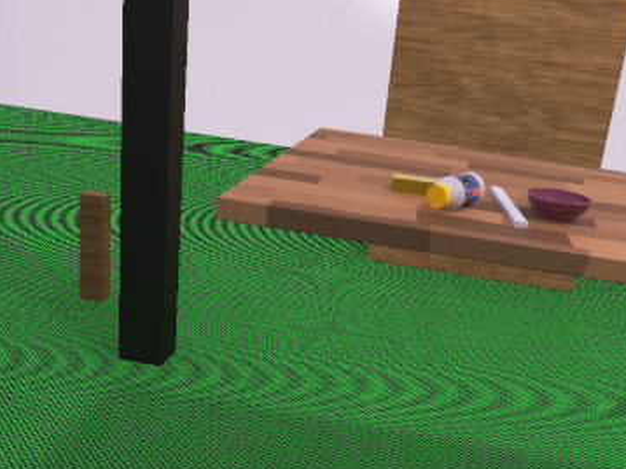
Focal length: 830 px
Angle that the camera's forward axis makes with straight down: 74°
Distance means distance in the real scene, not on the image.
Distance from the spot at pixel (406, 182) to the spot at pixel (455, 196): 0.112 m
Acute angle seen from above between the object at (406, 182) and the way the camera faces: 85°
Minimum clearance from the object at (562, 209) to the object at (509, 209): 0.018 m
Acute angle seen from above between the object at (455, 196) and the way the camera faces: 38°
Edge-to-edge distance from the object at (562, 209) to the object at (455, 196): 0.056 m
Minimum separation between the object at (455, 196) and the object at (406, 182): 0.019 m
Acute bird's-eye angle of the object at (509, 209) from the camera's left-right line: 88°
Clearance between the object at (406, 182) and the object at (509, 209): 0.080 m
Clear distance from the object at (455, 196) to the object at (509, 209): 0.032 m
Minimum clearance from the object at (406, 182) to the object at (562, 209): 0.115 m
